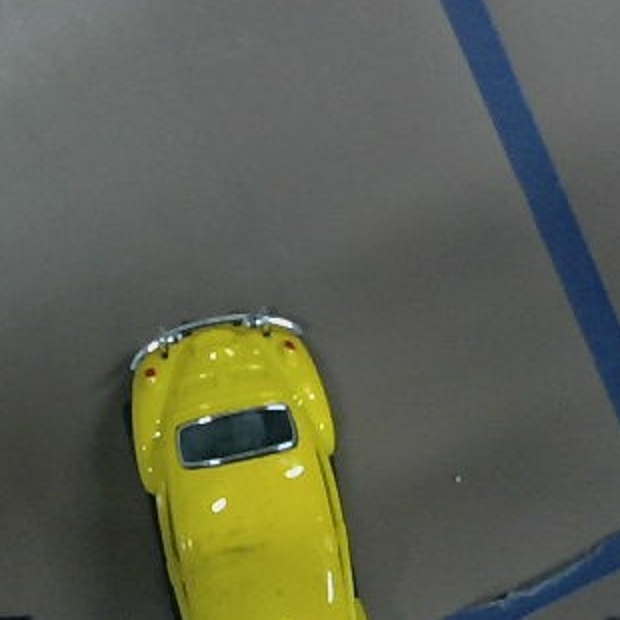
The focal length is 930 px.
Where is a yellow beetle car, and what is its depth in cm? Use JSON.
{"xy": [229, 407], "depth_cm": 19.4}
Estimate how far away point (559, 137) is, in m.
0.205
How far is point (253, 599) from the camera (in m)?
0.194
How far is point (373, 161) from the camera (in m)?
0.203
